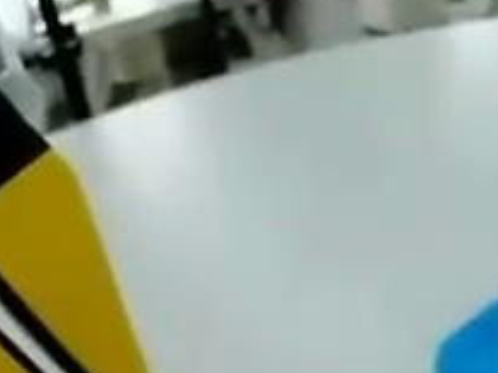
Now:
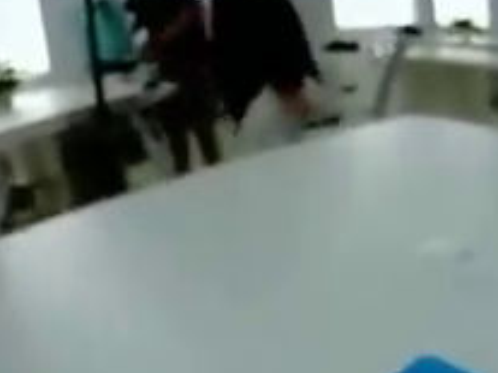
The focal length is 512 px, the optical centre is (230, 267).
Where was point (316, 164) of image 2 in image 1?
[434, 53]
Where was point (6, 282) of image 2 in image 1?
[110, 156]
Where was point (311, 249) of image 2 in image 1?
[444, 127]
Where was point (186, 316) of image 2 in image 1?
[311, 185]
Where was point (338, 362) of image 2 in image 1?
[483, 240]
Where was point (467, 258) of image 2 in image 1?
out of view
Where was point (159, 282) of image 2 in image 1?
[280, 152]
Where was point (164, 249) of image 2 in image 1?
[283, 121]
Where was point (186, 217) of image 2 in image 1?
[305, 93]
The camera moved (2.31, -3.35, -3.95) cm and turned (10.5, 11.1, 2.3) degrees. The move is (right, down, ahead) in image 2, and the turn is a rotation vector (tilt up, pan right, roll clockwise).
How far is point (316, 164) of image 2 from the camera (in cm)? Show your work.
Same point in image 1: (434, 53)
Lens distortion: too large to triangulate
Estimated depth: about 78.9 cm
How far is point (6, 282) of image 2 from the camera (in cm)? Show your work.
Same point in image 1: (110, 156)
Lens distortion: too large to triangulate
Estimated depth: about 54.1 cm
